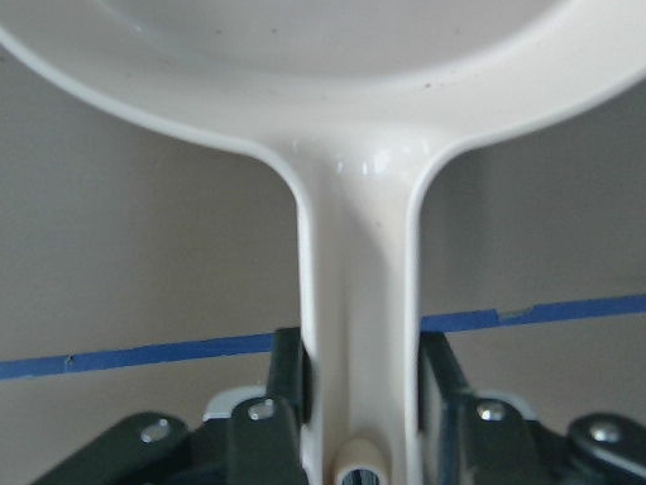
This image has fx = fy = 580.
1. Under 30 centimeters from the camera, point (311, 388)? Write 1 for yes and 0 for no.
1
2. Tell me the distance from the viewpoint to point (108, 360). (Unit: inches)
Roughly 10.0 inches
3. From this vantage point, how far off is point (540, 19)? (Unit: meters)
Roughly 0.191 meters
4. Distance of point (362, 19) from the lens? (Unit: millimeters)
Roughly 191 millimeters
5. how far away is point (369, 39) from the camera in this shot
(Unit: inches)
Roughly 7.6 inches
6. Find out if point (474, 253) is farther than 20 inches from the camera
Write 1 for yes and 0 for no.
0
